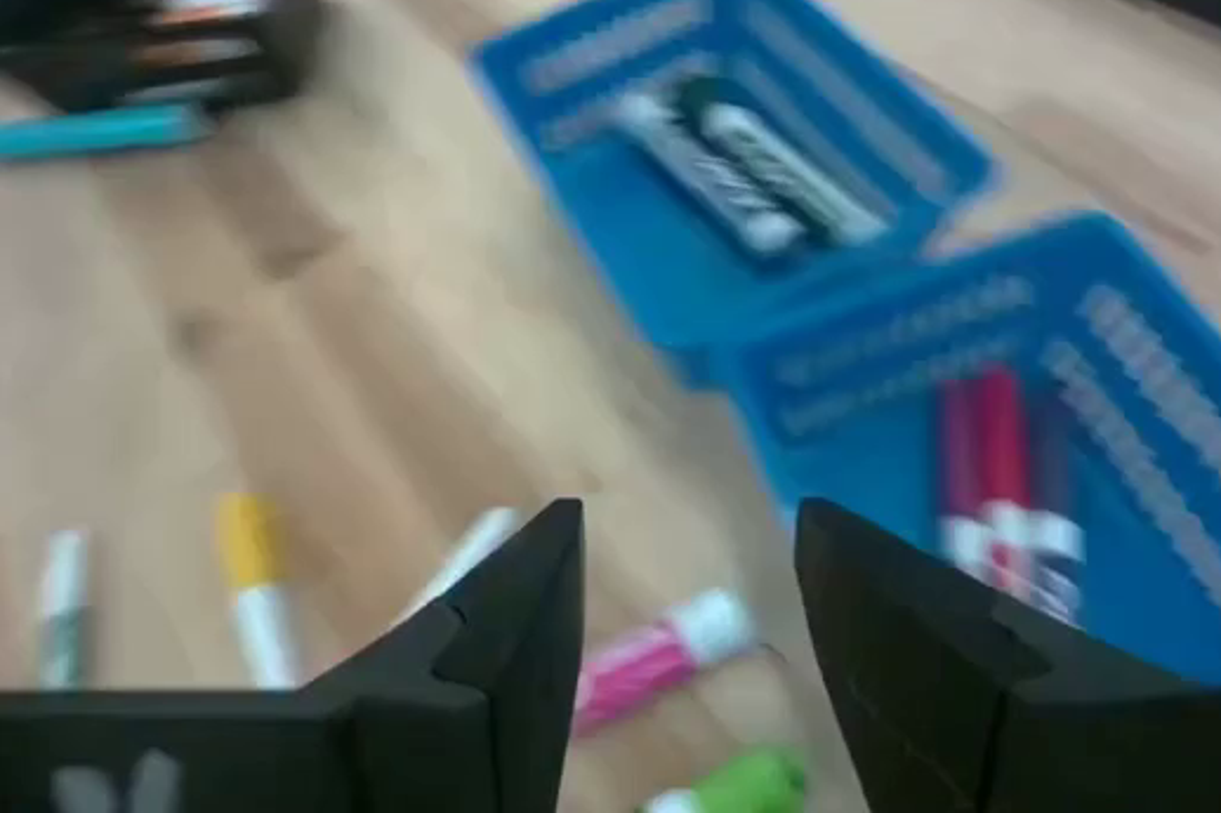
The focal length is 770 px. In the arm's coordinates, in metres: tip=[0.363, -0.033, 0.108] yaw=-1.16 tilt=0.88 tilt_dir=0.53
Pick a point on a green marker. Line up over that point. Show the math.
Green marker: at (760, 781)
Going straight down, the gripper lands at: (721, 672)
Error right in the image ≈ 0.008 m
Error up in the image ≈ -0.029 m
Image right, in the arm's axes = (cos(yaw), sin(yaw)) = (cos(-1.16), sin(-1.16)) = (0.399, -0.917)
Image up, in the arm's axes = (-sin(yaw), cos(yaw)) = (0.917, 0.399)
Move = error right × image right + error up × image up = 0.008 × (0.399, -0.917) + (-0.029) × (0.917, 0.399) = (-0.023, -0.019) m
Goal = tip + move = (0.363, -0.033) + (-0.023, -0.019) = (0.340, -0.052) m
Length of the move = √((-0.023)² + (-0.019)²) = 0.030 m
Already lined up (within 0.02 m)? 0.030 ≥ 0.02, so no
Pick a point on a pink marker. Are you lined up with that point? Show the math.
Pink marker: at (701, 635)
Going straight down, the gripper lands at: (721, 672)
Error right in the image ≈ -0.004 m
Error up in the image ≈ 0.007 m
Image right, in the arm's axes = (cos(yaw), sin(yaw)) = (cos(-1.16), sin(-1.16)) = (0.399, -0.917)
Image up, in the arm's axes = (-sin(yaw), cos(yaw)) = (0.917, 0.399)
Move = error right × image right + error up × image up = -0.004 × (0.399, -0.917) + 0.007 × (0.917, 0.399) = (0.005, 0.006) m
Goal = tip + move = (0.363, -0.033) + (0.005, 0.006) = (0.368, -0.027) m
Length of the move = √(0.005² + 0.006²) = 0.008 m
Lined up (within 0.02 m)? 0.008 < 0.02, so yes
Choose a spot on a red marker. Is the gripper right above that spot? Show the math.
Red marker: at (1000, 404)
Going straight down, the gripper lands at: (721, 672)
Error right in the image ≈ 0.088 m
Error up in the image ≈ 0.072 m
Image right, in the arm's axes = (cos(yaw), sin(yaw)) = (cos(-1.16), sin(-1.16)) = (0.399, -0.917)
Image up, in the arm's axes = (-sin(yaw), cos(yaw)) = (0.917, 0.399)
Move = error right × image right + error up × image up = 0.088 × (0.399, -0.917) + 0.072 × (0.917, 0.399) = (0.101, -0.052) m
Goal = tip + move = (0.363, -0.033) + (0.101, -0.052) = (0.464, -0.085) m
Length of the move = √(0.101² + (-0.052)²) = 0.114 m
Lined up (within 0.02 m)? 0.114 ≥ 0.02, so no
